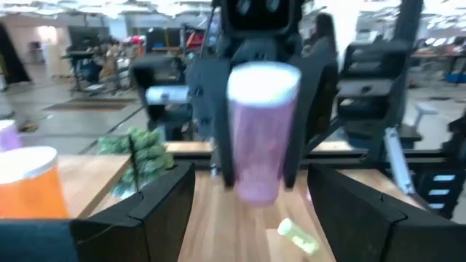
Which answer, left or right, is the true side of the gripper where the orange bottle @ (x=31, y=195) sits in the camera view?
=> Left
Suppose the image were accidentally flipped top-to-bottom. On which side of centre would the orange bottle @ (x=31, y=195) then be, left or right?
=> Left
